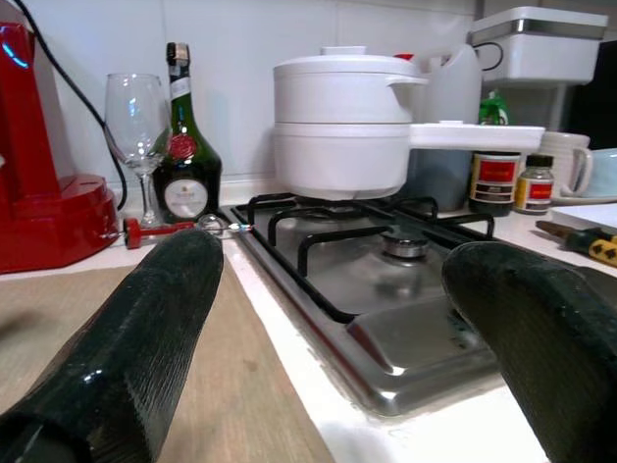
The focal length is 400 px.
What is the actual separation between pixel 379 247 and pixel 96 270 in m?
0.285

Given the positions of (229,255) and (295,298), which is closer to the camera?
(295,298)

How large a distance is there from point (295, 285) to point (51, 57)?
449 mm

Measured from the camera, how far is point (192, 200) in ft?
1.717

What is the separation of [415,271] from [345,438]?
0.621ft

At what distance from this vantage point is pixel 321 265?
36.6 centimetres

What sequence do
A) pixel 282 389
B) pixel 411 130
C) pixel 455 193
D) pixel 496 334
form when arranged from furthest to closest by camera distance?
pixel 455 193 > pixel 411 130 > pixel 282 389 > pixel 496 334

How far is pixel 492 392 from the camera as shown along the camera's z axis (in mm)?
215

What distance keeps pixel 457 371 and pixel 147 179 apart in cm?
42.1

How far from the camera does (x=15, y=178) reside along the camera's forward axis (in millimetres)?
376

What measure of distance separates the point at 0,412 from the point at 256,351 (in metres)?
0.136

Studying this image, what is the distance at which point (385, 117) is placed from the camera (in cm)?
46.5

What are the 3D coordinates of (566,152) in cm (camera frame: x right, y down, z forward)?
(40.9, -12.5, 62.3)

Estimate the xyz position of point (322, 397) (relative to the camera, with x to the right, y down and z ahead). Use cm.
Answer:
(0.7, 9.0, 21.4)

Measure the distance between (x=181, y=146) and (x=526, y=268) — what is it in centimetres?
49.2

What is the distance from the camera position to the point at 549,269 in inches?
2.90

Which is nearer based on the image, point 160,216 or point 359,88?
point 359,88

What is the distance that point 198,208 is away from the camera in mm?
531

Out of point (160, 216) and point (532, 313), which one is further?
point (160, 216)

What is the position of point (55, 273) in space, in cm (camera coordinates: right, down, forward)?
(-25.1, 4.1, 38.8)

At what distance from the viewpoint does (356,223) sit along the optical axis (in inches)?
19.14

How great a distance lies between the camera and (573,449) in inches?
2.60

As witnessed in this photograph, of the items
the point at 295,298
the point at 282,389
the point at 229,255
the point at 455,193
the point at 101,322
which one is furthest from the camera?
the point at 455,193
